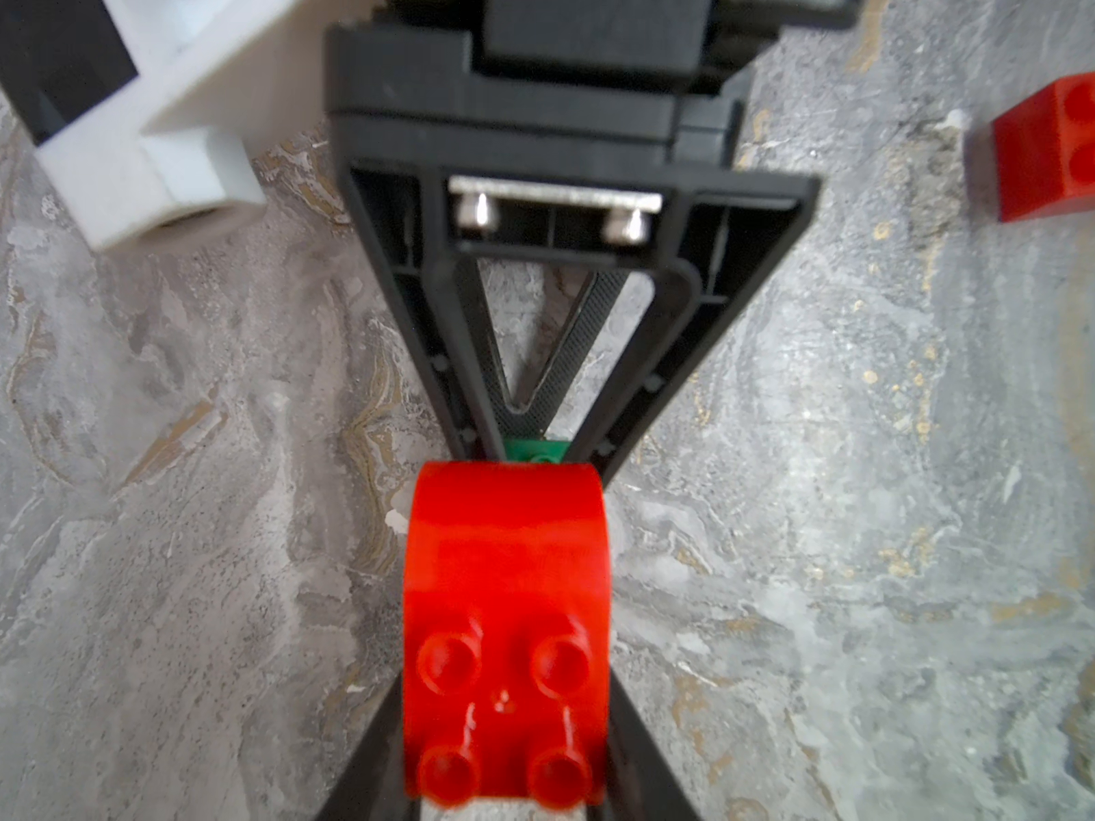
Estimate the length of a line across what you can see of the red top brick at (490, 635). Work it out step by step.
True span ≈ 3.1 cm
Opposite edges: (404, 634), (609, 637)
Apparent span = √((609 - 404)² + (637 - 634)²) = 205 px
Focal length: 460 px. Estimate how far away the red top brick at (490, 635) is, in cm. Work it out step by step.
Distance from the camera = focal length × true span / apparent span = 460 × 3.1 / 205 = 7.0 cm
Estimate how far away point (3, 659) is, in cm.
18.7
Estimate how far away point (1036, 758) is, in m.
0.150
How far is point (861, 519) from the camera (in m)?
0.154
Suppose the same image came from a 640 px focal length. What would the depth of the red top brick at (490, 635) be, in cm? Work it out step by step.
Distance from the camera = focal length × true span / apparent span = 640 × 3.1 / 205 = 9.7 cm
